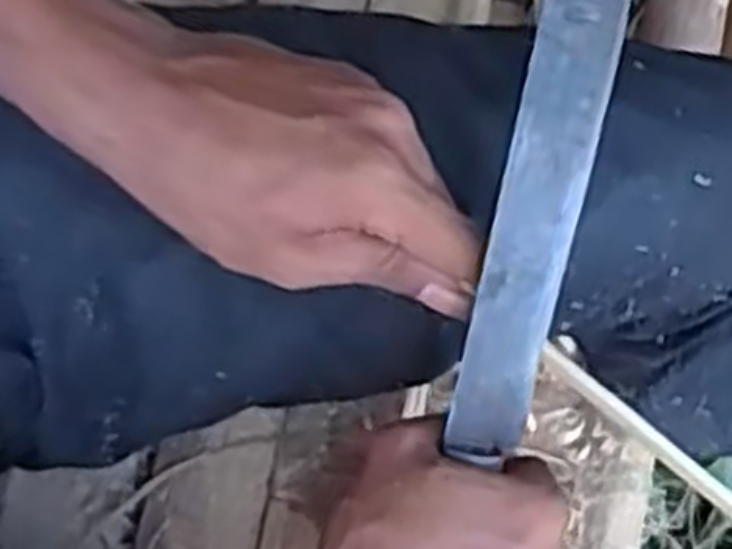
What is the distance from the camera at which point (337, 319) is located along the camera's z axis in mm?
450

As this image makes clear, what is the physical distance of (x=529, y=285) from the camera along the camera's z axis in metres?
0.400

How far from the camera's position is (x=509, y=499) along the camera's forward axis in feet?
1.289

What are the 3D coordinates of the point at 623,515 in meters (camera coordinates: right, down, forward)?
(0.123, 0.115, 0.569)

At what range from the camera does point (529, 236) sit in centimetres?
39.3

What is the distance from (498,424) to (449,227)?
0.070 meters

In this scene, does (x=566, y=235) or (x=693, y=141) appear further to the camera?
(x=693, y=141)

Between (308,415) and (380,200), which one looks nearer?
(380,200)

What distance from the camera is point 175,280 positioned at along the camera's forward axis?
17.44 inches

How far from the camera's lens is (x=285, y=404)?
0.499 metres

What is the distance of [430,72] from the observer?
0.458 m

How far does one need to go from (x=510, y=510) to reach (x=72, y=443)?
178 mm

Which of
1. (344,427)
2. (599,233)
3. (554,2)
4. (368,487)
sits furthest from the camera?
(344,427)

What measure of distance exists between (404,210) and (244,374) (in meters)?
0.107

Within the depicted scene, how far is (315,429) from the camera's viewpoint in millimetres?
499

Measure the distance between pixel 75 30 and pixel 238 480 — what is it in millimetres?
195

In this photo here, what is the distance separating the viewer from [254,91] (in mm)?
392

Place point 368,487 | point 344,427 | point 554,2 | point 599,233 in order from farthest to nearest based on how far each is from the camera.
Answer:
1. point 344,427
2. point 599,233
3. point 368,487
4. point 554,2

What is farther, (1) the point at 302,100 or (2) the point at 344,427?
(2) the point at 344,427

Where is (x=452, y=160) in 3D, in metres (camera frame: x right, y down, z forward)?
(0.031, -0.040, 0.438)

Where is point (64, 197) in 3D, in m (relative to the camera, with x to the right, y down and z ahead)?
(-0.102, -0.025, 0.436)

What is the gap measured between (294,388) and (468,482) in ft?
0.316

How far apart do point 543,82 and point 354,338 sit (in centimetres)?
12.8
